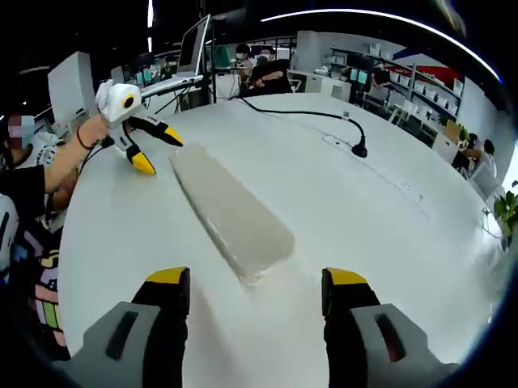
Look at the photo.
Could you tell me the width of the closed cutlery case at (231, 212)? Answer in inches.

2.9

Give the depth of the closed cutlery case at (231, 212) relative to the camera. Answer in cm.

19.5

